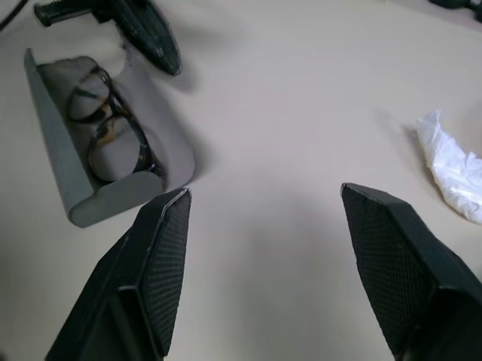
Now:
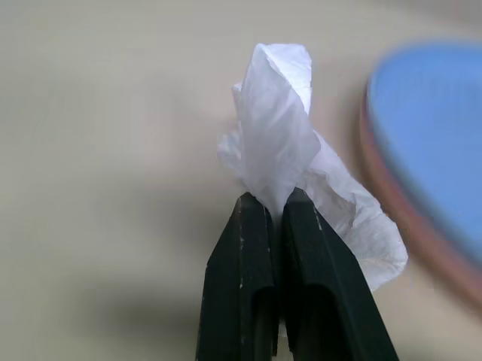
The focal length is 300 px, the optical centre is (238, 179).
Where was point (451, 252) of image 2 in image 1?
out of view
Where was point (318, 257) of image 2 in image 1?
on the gripper
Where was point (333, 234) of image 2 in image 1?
on the gripper
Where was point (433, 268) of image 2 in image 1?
out of view
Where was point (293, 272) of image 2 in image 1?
on the gripper
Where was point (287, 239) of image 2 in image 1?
on the gripper
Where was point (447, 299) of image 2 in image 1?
out of view
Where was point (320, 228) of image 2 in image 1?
on the gripper
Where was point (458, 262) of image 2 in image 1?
out of view
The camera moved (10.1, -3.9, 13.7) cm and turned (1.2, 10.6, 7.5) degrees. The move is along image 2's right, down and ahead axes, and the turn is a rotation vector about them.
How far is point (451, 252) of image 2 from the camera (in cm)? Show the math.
Same point in image 1: out of view, so can't triangulate
Depth by eye ≈ 11.0 cm
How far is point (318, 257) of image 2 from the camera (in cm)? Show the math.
Same point in image 1: it moves with the camera, so can't triangulate
Depth by eye ≈ 6.2 cm
